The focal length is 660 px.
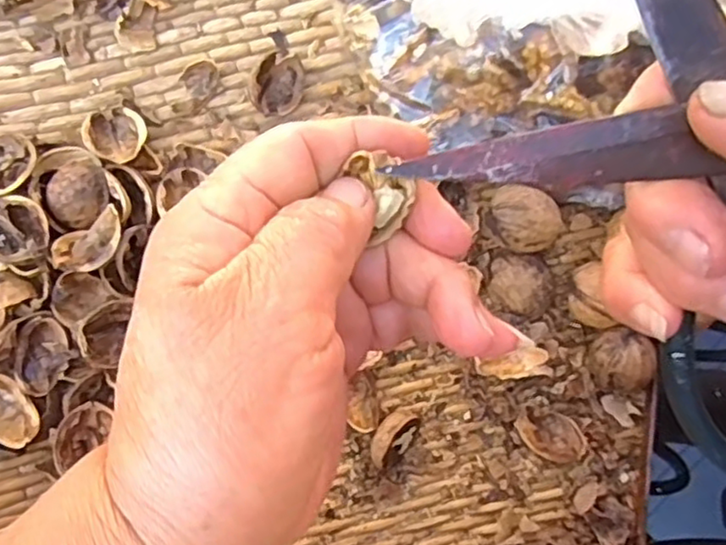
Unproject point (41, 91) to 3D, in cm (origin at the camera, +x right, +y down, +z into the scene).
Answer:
(-16.4, -9.3, 31.8)

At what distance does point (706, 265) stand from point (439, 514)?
197 millimetres

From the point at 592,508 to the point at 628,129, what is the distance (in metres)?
0.21

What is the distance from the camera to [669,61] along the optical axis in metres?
0.18

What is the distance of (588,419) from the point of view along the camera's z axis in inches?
13.33

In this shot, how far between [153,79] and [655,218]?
0.25 metres

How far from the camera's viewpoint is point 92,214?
0.29m

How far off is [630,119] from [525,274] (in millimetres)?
161

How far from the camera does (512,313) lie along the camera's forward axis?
1.125ft

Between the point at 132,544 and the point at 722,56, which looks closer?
the point at 132,544

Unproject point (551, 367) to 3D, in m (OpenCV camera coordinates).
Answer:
(0.090, 0.046, 0.342)

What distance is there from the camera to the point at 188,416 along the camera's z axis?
13.5 cm

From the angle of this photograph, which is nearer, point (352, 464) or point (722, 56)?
point (722, 56)

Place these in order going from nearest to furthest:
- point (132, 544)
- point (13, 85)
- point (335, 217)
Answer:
point (132, 544)
point (335, 217)
point (13, 85)

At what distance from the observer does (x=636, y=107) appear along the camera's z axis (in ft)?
0.59

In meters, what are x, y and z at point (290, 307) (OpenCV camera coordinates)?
(-0.016, 0.008, 0.146)

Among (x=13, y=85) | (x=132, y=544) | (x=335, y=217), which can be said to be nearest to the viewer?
(x=132, y=544)

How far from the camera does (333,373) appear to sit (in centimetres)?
15.1

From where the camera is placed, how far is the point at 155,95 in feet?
1.09

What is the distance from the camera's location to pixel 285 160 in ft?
0.57

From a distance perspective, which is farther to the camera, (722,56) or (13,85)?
(13,85)

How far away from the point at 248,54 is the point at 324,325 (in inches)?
9.28
